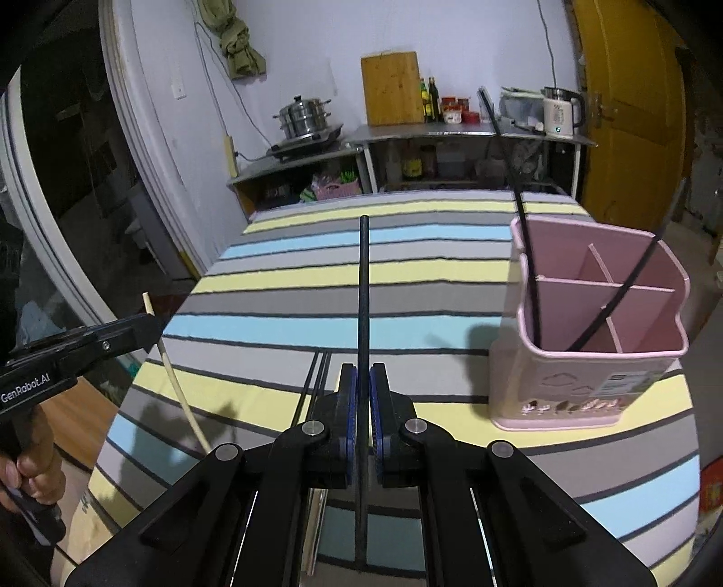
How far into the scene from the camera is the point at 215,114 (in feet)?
3.513

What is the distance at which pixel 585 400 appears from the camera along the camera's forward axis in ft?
0.475

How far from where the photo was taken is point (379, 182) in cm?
133.9

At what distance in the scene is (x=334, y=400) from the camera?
9.4 centimetres

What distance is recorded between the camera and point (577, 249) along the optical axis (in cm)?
16.2

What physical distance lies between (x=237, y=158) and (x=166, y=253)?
93.2cm

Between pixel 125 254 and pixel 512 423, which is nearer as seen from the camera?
pixel 512 423

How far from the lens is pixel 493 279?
325mm

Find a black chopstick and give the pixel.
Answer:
(364, 289)

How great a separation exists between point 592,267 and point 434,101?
1483 millimetres

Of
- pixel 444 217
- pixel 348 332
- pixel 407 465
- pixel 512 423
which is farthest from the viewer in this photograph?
pixel 444 217

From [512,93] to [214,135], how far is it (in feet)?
4.954

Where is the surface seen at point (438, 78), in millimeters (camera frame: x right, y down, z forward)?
(430, -1225, 1093)

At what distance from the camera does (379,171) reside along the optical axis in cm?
134.3

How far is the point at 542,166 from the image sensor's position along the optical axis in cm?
118.3

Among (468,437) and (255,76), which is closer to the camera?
(468,437)

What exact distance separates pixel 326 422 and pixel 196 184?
1.402m

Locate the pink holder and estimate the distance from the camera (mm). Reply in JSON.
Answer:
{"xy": [588, 361], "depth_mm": 115}

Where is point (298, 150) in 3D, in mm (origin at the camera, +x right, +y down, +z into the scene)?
(-293, -735, 1162)
